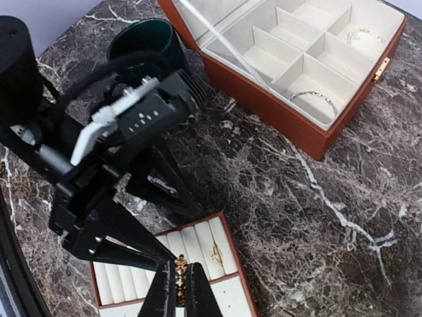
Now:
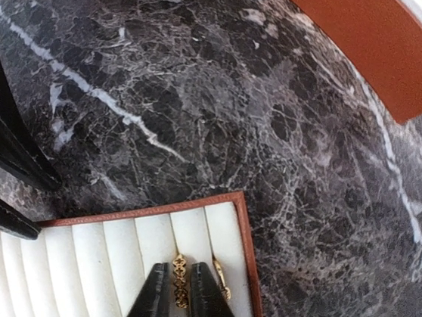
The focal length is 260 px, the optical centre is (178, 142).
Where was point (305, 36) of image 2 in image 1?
[255, 128]
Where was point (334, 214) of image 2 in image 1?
[279, 218]
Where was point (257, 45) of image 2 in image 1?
[229, 141]
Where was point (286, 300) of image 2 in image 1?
[260, 265]
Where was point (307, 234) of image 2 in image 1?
[265, 230]
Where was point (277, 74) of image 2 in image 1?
[240, 154]
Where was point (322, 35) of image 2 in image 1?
[265, 124]
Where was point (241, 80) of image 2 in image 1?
[223, 162]
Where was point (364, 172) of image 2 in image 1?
[295, 193]
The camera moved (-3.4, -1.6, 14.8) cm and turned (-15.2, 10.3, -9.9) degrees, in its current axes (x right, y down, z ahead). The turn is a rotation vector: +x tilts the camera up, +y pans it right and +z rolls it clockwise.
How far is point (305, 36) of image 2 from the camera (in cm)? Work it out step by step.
Match in image 1: (255, 128)
Lens distortion: too large to triangulate
Depth by eye: about 13.7 cm
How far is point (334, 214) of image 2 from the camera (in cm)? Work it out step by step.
Match in image 1: (279, 218)
Lens distortion: too large to triangulate
Depth by eye: about 11.3 cm
